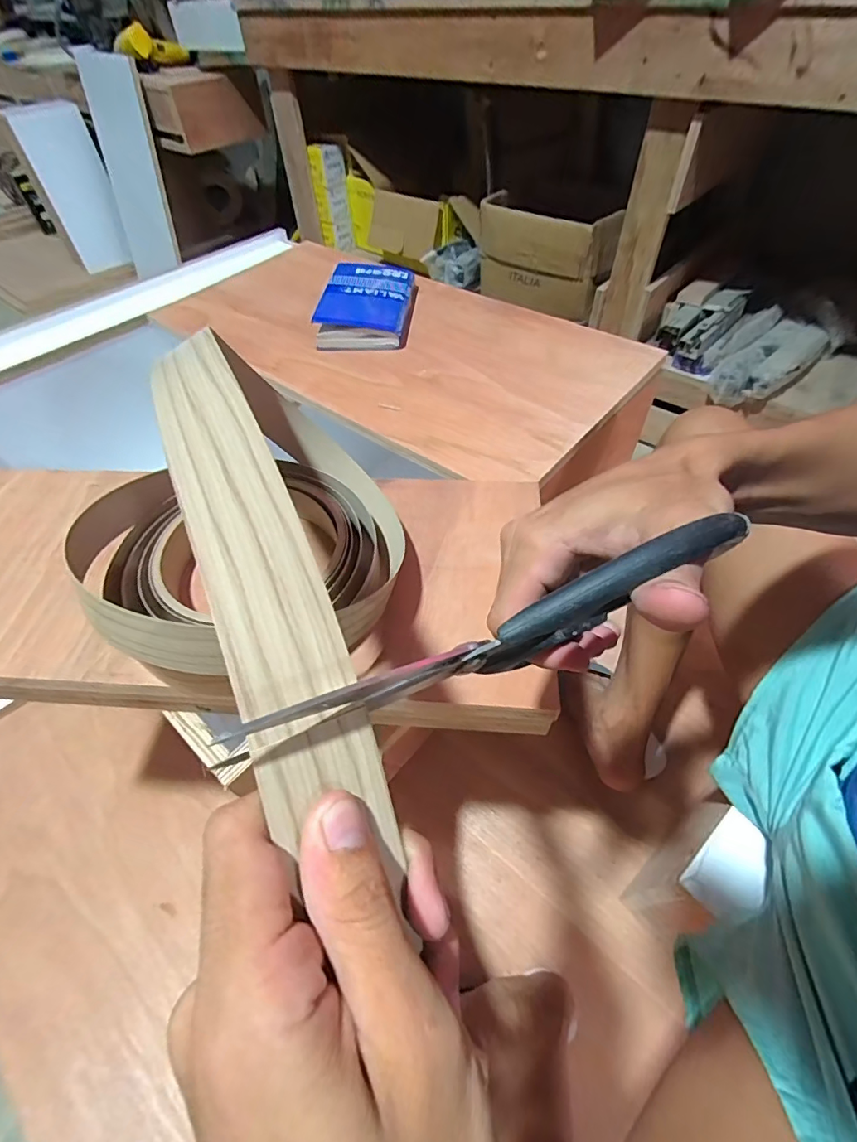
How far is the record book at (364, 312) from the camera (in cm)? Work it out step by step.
Edges: (316, 306), (414, 306)
True size ≈ 16.4 cm
Apparent size = 414 - 316 = 98 px
Focal length ≈ 480 px
Distance = focal length * true size / apparent size = 480 * 16.4 / 98 = 80.3 cm
